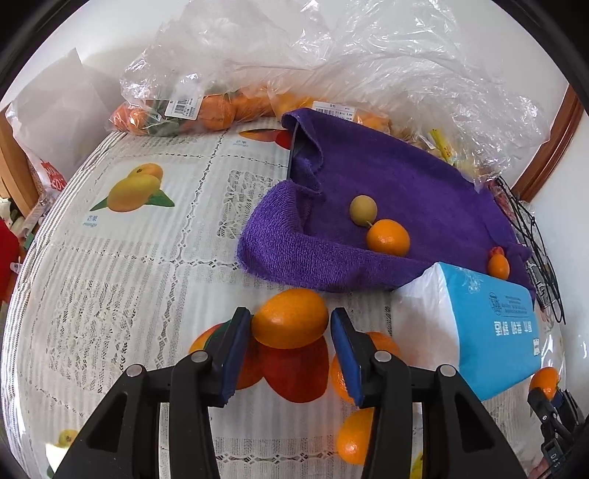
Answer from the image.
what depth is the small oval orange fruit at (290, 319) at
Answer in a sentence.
The distance from the camera to the small oval orange fruit at (290, 319) is 10.3 centimetres.

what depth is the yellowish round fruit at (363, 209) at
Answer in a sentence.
The distance from the camera to the yellowish round fruit at (363, 209) is 17.0 centimetres.

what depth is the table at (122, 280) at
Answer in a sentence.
The distance from the camera to the table at (122, 280) is 12.2 centimetres.

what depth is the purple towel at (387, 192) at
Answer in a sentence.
The distance from the camera to the purple towel at (387, 192) is 22.3 centimetres.

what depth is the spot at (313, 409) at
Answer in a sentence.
The distance from the camera to the spot at (313, 409) is 10.7 centimetres.

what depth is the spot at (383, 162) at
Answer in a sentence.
The distance from the camera to the spot at (383, 162) is 25.9 centimetres.

